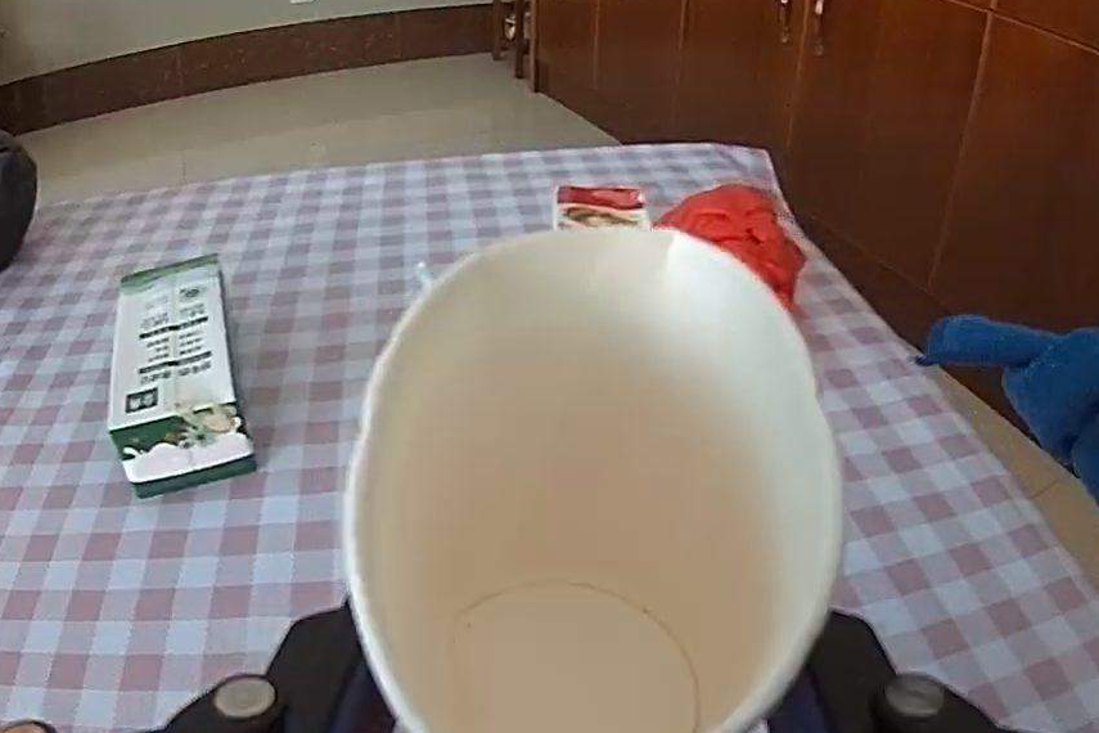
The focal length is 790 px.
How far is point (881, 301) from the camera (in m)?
1.255
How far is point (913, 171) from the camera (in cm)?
112.0
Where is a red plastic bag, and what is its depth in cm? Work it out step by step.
Pixel: (737, 216)
Edges: (691, 195), (801, 267)
Apparent span = √((801 - 691)² + (267 - 195)²) = 131 px
Actual span ≈ 6.4 cm
Distance from the camera = focal length × actual span / apparent span = 790 × 6.4 / 131 = 38.6 cm
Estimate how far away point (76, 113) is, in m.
2.173
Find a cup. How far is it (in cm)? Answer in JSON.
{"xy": [594, 477], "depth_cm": 11.1}
